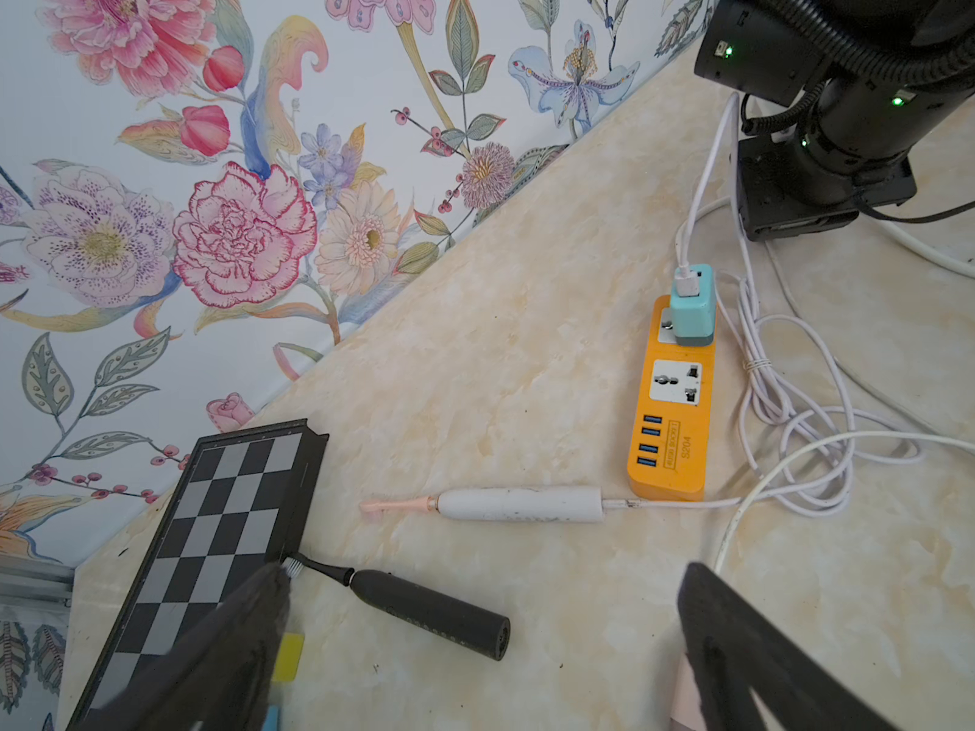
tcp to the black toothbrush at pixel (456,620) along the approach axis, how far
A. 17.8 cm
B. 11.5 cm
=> B.
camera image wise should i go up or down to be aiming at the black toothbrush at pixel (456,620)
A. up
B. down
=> B.
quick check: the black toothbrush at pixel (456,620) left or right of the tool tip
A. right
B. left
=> B.
